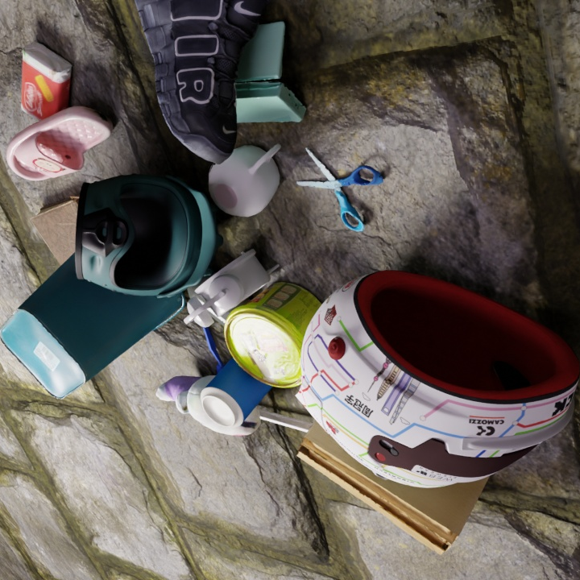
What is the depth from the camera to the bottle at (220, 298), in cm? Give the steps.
Edges: (184, 322), (238, 280)
True size across the line of sight ≈ 10.8 cm
Size in the image = sqrt((238 - 184)^2 + (322 - 280)^2) = 68 px
Focal length ≈ 740 px
Distance = focal length * true size / size in the image = 740 * 10.8 / 68 = 117.5 cm
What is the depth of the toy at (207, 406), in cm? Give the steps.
Edges: (170, 379), (256, 429)
True size across the line of sight ≈ 17.2 cm
Size in the image = sqrt((256 - 170)^2 + (429 - 379)^2) = 99 px
Distance = focal length * true size / size in the image = 740 * 17.2 / 99 = 128.6 cm
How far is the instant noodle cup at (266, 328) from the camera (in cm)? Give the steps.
Edges: (287, 281), (260, 382)
True size across the line of sight ≈ 15.3 cm
Size in the image = sqrt((287 - 260)^2 + (382 - 281)^2) = 105 px
Distance = focal length * true size / size in the image = 740 * 15.3 / 105 = 107.8 cm
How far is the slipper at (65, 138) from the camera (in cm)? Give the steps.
Edges: (9, 168), (108, 122)
True size across the line of sight ≈ 17.0 cm
Size in the image = sqrt((108 - 9)^2 + (168 - 122)^2) = 109 px
Distance = focal length * true size / size in the image = 740 * 17.0 / 109 = 115.4 cm
